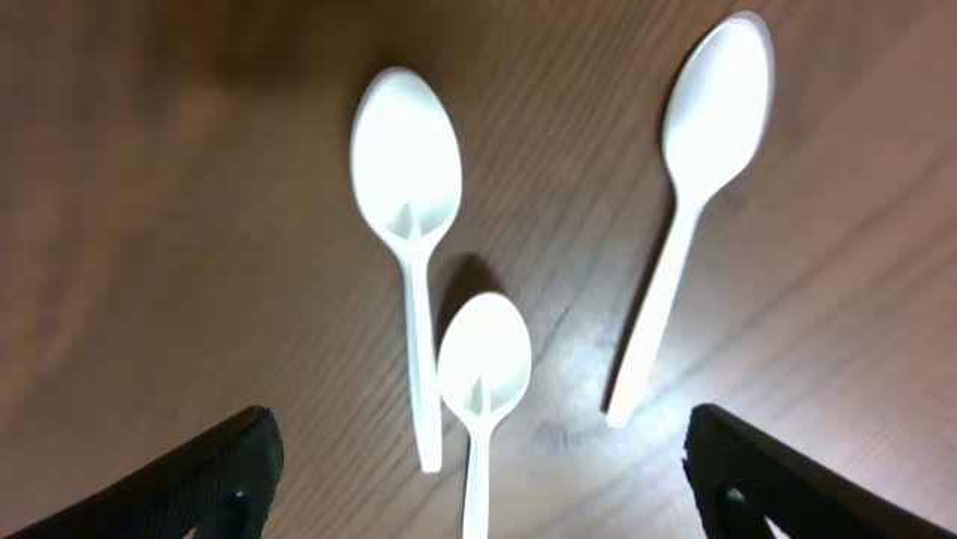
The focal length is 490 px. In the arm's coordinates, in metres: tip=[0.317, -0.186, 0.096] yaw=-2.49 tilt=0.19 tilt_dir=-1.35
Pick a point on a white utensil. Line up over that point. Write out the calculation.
White utensil: at (486, 343)
Spot straight below the gripper: (454, 289)
Error right in the image ≈ 0.013 m
Error up in the image ≈ -0.020 m
Image right, in the arm's axes = (cos(yaw), sin(yaw)) = (cos(-2.49), sin(-2.49)) = (-0.795, -0.606)
Image up, in the arm's axes = (-sin(yaw), cos(yaw)) = (0.606, -0.795)
Move = error right × image right + error up × image up = 0.013 × (-0.795, -0.606) + (-0.020) × (0.606, -0.795) = (-0.022, 0.008) m
New position = tip + move = (0.317, -0.186) + (-0.022, 0.008) = (0.295, -0.178) m
Length of the move = √((-0.022)² + 0.008²) = 0.023 m
Lined up before moving (within 0.02 m)? 0.023 ≥ 0.02, so no
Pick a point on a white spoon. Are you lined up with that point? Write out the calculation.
White spoon: at (719, 107)
Spot straight below the gripper: (454, 289)
Error right in the image ≈ 0.096 m
Error up in the image ≈ 0.070 m
Image right, in the arm's axes = (cos(yaw), sin(yaw)) = (cos(-2.49), sin(-2.49)) = (-0.795, -0.606)
Image up, in the arm's axes = (-sin(yaw), cos(yaw)) = (0.606, -0.795)
Move = error right × image right + error up × image up = 0.096 × (-0.795, -0.606) + 0.070 × (0.606, -0.795) = (-0.034, -0.114) m
New position = tip + move = (0.317, -0.186) + (-0.034, -0.114) = (0.283, -0.300) m
Length of the move = √((-0.034)² + (-0.114)²) = 0.119 m
Lined up (within 0.02 m)? 0.119 ≥ 0.02, so no
